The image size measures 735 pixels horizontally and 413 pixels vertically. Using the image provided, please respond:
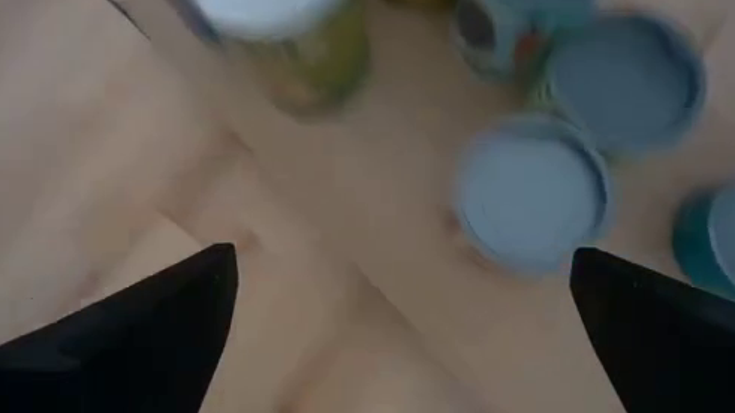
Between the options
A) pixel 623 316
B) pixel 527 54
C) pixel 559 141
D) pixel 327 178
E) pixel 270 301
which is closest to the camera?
pixel 623 316

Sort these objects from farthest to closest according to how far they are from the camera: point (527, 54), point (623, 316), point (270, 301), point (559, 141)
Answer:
point (270, 301) > point (527, 54) > point (559, 141) > point (623, 316)

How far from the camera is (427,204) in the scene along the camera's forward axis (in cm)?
25.4

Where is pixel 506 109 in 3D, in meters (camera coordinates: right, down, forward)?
(0.075, -0.052, 0.257)

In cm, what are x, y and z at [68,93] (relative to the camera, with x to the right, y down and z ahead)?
(-19.9, -7.5, 31.9)

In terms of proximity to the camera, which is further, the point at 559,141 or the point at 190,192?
the point at 190,192

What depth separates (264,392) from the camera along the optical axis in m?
0.29

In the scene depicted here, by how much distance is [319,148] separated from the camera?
261 millimetres

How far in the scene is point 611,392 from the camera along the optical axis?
236mm

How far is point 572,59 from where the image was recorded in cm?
20.3

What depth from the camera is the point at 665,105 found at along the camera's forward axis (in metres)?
0.20

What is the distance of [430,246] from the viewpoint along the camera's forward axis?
0.25 meters

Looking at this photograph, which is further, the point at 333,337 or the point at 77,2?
the point at 77,2

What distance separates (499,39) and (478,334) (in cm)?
14.1

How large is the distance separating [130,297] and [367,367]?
224mm

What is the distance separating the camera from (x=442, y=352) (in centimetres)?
24.3

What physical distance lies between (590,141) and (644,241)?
0.08 m

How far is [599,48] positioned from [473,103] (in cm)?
7.1

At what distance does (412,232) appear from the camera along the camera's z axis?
0.826ft

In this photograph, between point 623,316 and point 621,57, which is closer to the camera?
point 623,316

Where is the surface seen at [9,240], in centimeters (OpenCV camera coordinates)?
(-22.6, 2.1, 30.7)

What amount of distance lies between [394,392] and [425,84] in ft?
0.57

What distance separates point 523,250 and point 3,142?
13.04 inches
